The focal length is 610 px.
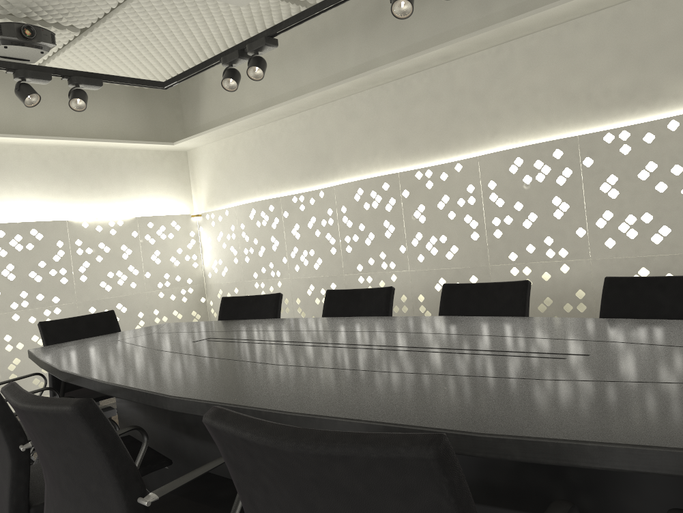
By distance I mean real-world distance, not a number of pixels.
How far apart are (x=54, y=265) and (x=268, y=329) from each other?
283 cm

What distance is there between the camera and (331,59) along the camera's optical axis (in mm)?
4391

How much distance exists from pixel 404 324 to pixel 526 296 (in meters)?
0.52

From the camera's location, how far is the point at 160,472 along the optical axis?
2300mm

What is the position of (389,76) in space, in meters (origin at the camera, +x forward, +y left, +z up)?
(3.90, -0.31, 1.16)

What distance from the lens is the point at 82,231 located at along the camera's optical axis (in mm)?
4848

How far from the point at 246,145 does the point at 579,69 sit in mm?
2838

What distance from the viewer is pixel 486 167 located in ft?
11.6

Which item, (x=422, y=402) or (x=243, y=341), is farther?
(x=243, y=341)

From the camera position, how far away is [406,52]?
155 inches

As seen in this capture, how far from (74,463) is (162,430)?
1089 mm

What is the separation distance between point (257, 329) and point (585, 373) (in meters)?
1.61

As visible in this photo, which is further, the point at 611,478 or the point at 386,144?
the point at 386,144

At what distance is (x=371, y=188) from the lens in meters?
4.13

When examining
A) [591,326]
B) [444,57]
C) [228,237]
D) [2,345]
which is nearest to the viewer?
[591,326]

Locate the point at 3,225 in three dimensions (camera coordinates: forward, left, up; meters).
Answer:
(4.41, 2.46, 0.23)

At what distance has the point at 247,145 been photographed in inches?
202

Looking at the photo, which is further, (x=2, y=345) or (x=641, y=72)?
(x=2, y=345)

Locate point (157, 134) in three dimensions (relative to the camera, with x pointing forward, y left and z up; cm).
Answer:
(555, 168, 112)

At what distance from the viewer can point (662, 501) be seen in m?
1.11

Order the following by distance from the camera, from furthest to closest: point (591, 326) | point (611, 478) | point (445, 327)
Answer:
point (445, 327)
point (591, 326)
point (611, 478)

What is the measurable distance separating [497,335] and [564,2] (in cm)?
194

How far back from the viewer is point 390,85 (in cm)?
405
